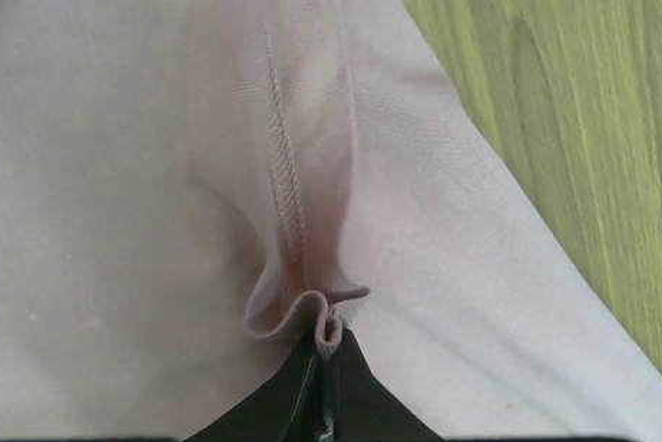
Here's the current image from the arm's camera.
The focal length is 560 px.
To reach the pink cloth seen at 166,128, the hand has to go left.
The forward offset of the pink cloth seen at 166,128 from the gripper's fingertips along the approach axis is 4.0 centimetres.
